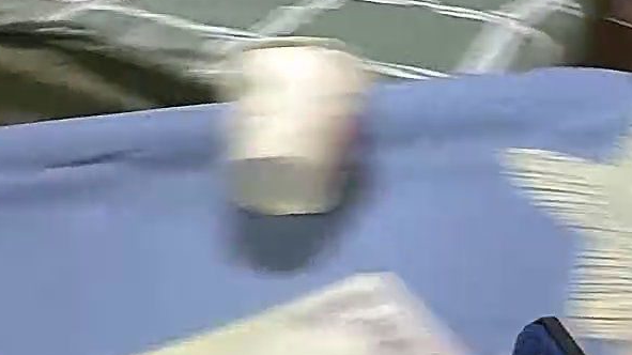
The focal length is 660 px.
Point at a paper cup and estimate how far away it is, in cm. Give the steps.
Pixel: (293, 94)
Endpoints: (297, 39), (297, 213)
Size in pixels = 213 - 39 = 174 px
True size ≈ 10.1 cm
Distance from the camera = focal length · true size / size in pixels = 660 · 10.1 / 174 = 38.3 cm
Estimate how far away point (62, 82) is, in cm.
108.8
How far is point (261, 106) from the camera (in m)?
0.353
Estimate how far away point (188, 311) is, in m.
0.306
